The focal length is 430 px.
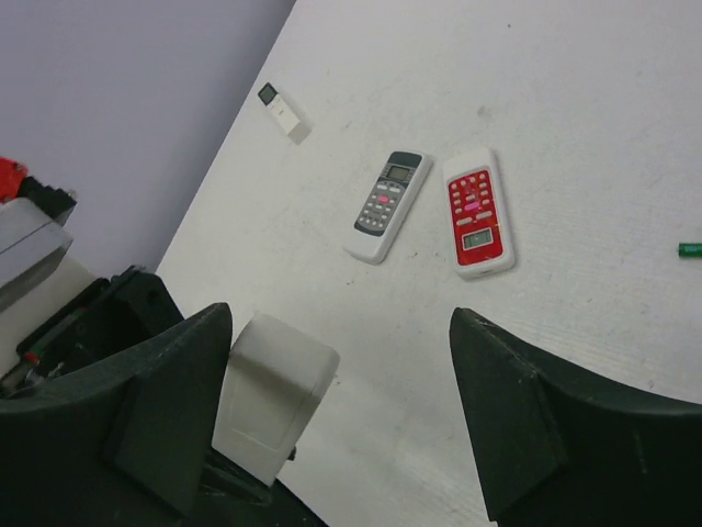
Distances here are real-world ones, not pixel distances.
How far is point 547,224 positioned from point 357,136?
28.4cm

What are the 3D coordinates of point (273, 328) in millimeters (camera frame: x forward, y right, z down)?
(149, -26, 23)

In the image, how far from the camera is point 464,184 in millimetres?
421

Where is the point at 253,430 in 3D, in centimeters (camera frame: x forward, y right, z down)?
(17.4, -3.8, 6.8)

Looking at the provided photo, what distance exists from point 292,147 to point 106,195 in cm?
33.4

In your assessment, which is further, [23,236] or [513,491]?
[23,236]

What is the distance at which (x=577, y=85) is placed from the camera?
16.14 inches

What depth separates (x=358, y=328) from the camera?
0.45 metres

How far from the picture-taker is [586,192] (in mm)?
367

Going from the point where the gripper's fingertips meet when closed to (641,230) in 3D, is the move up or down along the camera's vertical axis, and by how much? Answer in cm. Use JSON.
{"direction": "up", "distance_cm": 4.4}

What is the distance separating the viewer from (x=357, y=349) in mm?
443

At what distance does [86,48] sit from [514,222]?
2.196ft

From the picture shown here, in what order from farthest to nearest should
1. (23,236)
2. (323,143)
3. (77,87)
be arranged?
(77,87) > (323,143) > (23,236)

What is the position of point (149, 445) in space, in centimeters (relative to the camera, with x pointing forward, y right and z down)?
(8.8, -4.1, 3.8)

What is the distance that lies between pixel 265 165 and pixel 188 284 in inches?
8.72

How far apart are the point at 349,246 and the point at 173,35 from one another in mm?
537

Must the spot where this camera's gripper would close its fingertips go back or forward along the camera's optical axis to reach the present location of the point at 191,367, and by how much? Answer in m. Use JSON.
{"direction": "back", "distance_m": 0.038}

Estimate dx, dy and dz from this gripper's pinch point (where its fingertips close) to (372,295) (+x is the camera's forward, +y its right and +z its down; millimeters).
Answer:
(308, 28, 17)

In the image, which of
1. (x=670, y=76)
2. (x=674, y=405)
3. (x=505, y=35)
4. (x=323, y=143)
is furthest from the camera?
(x=323, y=143)

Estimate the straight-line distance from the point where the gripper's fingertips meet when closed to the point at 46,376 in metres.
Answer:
0.13

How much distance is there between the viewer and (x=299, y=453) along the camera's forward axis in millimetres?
434

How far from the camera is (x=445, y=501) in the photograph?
341 mm

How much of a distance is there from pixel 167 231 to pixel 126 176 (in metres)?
0.12

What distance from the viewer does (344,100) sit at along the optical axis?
611 millimetres

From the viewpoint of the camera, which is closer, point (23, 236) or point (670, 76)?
point (23, 236)

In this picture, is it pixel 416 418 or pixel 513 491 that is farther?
pixel 416 418

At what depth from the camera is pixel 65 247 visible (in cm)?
16.5
